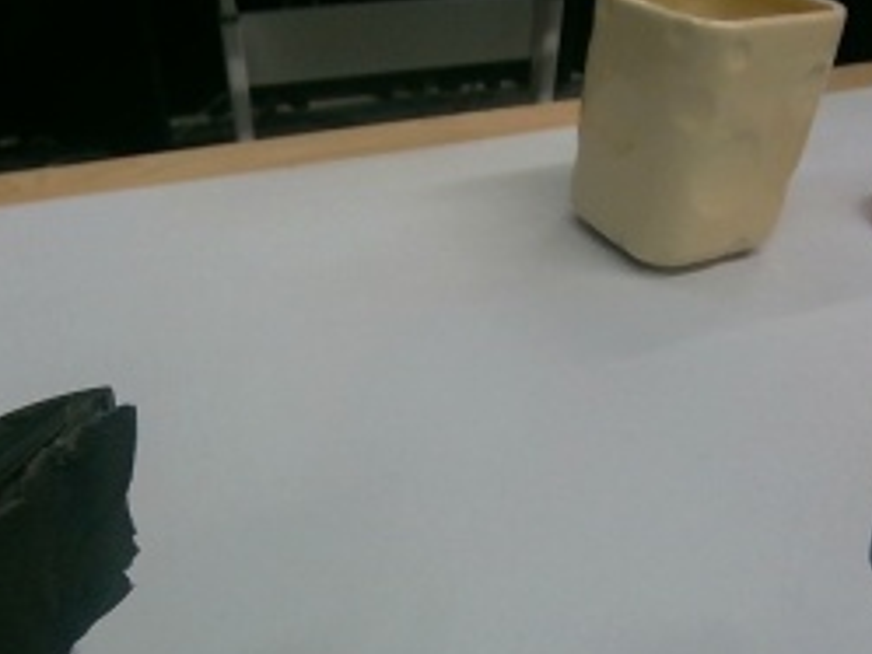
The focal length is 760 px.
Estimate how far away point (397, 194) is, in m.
0.417
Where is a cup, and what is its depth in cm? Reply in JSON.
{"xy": [712, 50], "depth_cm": 29.0}
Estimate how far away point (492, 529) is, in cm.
23.6
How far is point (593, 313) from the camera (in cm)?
33.1
